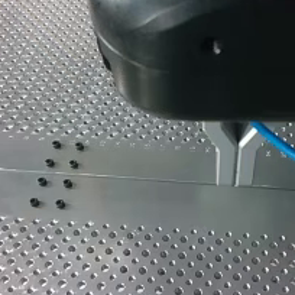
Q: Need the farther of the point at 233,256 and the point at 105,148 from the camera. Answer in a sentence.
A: Of the point at 233,256 and the point at 105,148, the one sitting further away is the point at 105,148.
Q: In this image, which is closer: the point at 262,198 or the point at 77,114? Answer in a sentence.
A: Depth-wise, of the point at 262,198 and the point at 77,114, the nearer is the point at 262,198.
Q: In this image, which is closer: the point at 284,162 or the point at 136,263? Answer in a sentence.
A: Of the two, the point at 284,162 and the point at 136,263, the one nearest the camera is the point at 136,263.
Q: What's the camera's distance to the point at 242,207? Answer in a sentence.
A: The distance from the camera to the point at 242,207 comes out to 508 mm.
